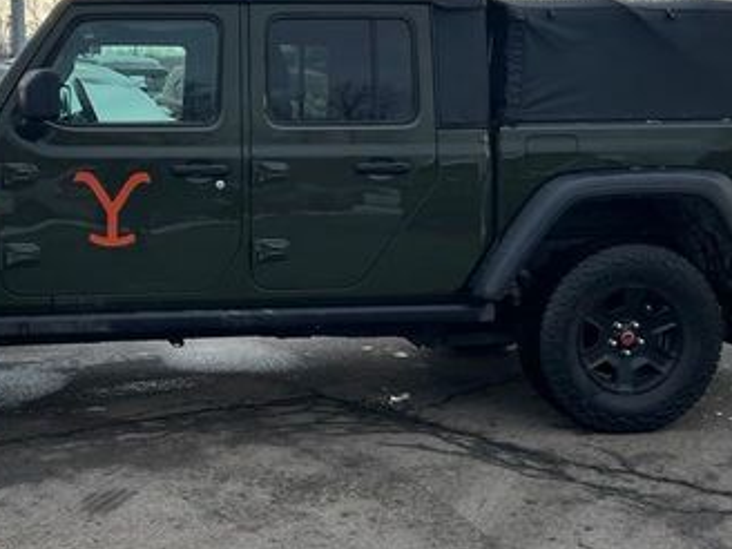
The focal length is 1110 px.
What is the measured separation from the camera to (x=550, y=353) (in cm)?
512

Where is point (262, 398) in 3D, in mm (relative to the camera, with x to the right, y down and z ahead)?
(-531, 629, 5688)

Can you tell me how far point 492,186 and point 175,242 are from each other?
1.42 meters

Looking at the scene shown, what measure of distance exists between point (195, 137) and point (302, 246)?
662 mm

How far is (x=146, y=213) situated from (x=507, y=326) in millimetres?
1869

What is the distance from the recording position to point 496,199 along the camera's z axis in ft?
16.5

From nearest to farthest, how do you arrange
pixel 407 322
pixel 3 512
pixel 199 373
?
pixel 3 512
pixel 407 322
pixel 199 373

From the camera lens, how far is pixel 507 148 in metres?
4.98

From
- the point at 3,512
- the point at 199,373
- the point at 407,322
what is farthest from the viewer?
the point at 199,373

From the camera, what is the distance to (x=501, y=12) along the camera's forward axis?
5161mm

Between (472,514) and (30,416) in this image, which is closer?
(472,514)

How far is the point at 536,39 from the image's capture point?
5.11m

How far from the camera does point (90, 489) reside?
435 cm

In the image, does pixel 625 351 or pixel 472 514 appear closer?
pixel 472 514

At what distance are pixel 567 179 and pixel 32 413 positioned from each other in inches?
108

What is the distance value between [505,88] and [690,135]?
0.86 m

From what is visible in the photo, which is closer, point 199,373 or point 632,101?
point 632,101

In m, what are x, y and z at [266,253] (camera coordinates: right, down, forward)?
(-0.43, -0.09, 4.79)

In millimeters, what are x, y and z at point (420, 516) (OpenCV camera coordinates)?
(196, 891, 4206)

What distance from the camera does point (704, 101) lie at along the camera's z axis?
5240 mm

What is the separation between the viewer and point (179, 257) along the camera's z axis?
4.71m

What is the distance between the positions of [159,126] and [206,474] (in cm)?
146

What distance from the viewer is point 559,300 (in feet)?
16.7
